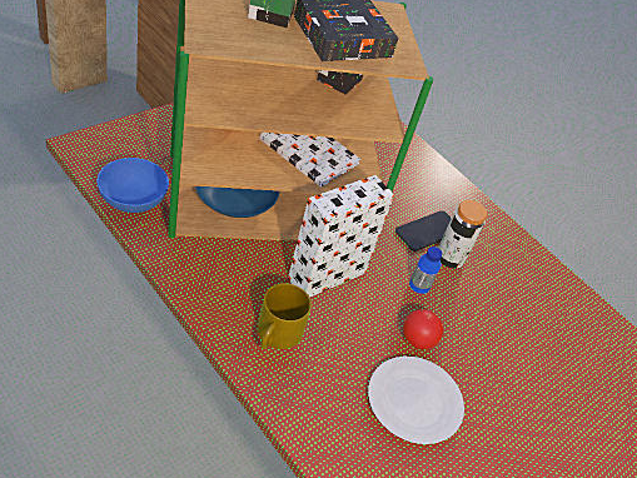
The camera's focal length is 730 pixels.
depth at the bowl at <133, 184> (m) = 1.56
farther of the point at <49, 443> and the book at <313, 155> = point at <49, 443>
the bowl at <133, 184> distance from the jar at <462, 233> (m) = 0.70
